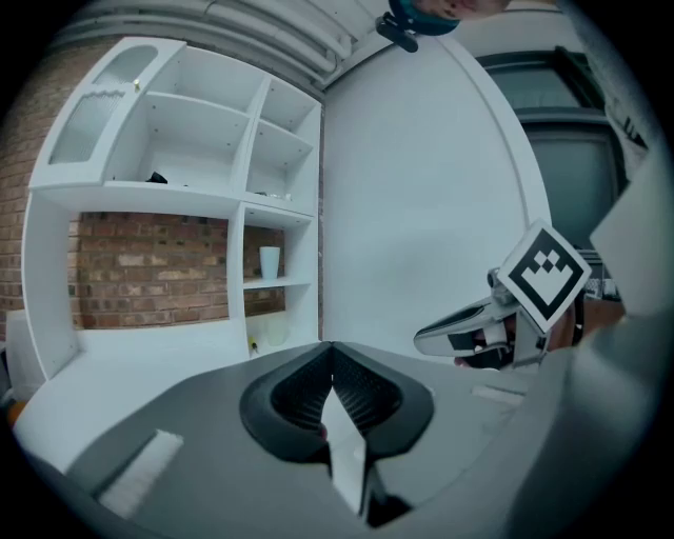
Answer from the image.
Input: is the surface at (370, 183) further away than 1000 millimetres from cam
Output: No.
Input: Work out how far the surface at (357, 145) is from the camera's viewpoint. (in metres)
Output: 0.869 metres.
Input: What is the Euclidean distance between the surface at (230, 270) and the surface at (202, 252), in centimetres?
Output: 22.6 centimetres.
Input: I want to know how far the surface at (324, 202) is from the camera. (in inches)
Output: 42.6 inches.
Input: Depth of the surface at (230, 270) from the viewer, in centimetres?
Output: 51.7 centimetres.
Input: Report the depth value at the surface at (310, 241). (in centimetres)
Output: 62.8 centimetres.
